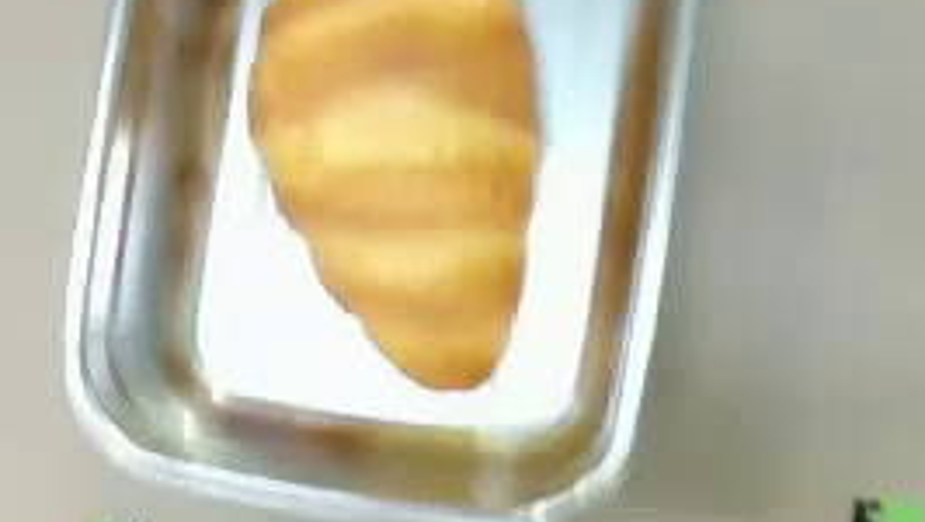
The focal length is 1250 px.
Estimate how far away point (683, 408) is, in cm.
31.0
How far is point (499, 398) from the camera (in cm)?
31.2
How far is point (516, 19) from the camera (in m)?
0.289
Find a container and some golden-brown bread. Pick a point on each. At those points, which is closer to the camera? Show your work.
Container: at (220, 374), depth ≈ 32.1 cm
Golden-brown bread: at (391, 78), depth ≈ 27.1 cm
Compare the depths: 27.1 < 32.1
Closer to the camera: golden-brown bread
